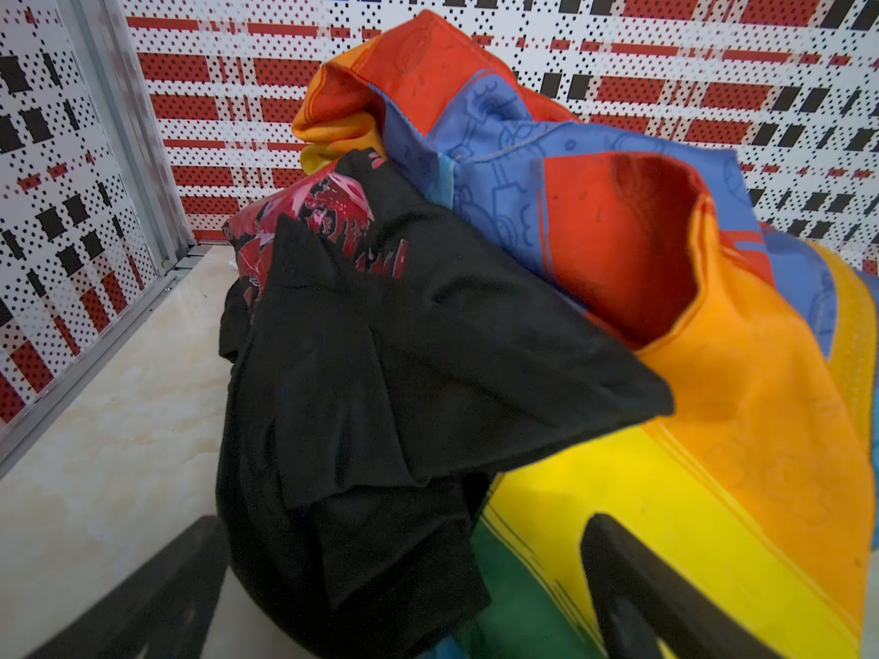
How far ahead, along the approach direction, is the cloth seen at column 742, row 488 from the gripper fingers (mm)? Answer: 18
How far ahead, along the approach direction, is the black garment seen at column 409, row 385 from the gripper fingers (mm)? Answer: 52
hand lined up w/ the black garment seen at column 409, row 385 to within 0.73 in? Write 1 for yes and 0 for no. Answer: 1
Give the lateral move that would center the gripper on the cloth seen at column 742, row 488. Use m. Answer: right 0.106
